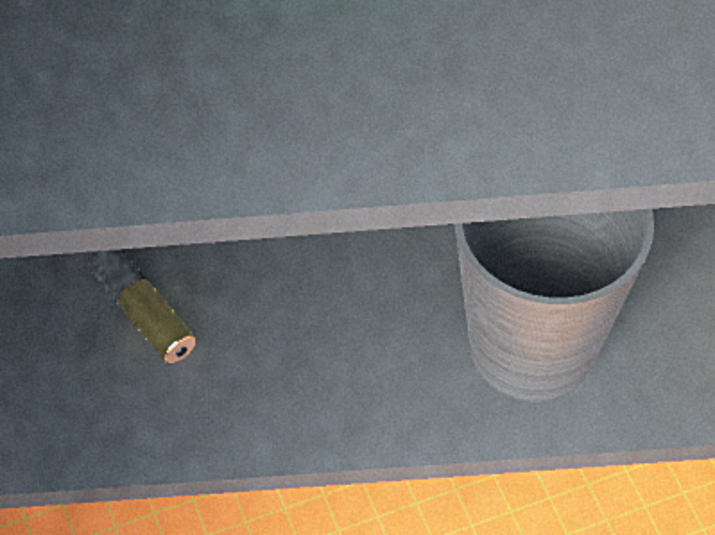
sensor-to-point (334, 460) distance: 0.805 m
the battery located at (142, 305) observed depth: 0.826 m
the cup located at (547, 263) camera depth: 0.825 m
est. distance the battery located at (142, 305) to the cup located at (547, 263): 0.186 m
point (353, 369) camera depth: 0.829 m
estimated 3D distance, point (558, 294) to point (353, 369): 0.100 m
d(point (697, 315), point (85, 430)): 0.287 m
point (85, 430) z-depth: 0.813 m
